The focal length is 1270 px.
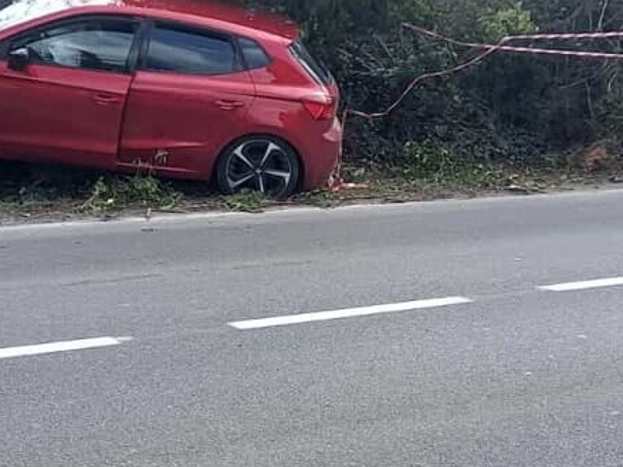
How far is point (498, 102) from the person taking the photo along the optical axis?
50.4ft

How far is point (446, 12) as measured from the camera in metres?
15.1

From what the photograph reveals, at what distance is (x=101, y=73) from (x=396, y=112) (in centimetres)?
451

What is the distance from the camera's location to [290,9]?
13981 millimetres

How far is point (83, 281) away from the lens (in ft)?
26.9

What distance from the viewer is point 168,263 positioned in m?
8.83

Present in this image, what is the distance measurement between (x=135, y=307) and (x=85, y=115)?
4038mm

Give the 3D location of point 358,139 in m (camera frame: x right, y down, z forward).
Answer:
(0.53, -1.05, 14.36)

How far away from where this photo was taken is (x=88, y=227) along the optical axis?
10339 millimetres

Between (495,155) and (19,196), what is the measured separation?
5806mm

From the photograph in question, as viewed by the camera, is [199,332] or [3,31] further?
[3,31]

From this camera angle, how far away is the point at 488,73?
15.3 metres

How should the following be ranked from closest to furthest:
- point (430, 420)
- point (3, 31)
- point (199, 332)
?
point (430, 420), point (199, 332), point (3, 31)

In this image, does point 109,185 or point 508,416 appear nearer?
point 508,416

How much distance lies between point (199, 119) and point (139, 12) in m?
1.06

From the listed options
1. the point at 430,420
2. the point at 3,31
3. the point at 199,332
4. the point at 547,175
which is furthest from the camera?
the point at 547,175

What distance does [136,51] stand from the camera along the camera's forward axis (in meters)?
11.2

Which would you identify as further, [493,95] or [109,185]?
[493,95]

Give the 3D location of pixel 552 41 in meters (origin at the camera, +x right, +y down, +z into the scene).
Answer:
(2.96, -2.35, 15.61)

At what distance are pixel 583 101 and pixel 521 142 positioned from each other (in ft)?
3.44

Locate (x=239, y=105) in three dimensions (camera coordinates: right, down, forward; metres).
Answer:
(-0.65, -1.14, 11.47)

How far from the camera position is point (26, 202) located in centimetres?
1130

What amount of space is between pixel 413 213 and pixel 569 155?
429 cm
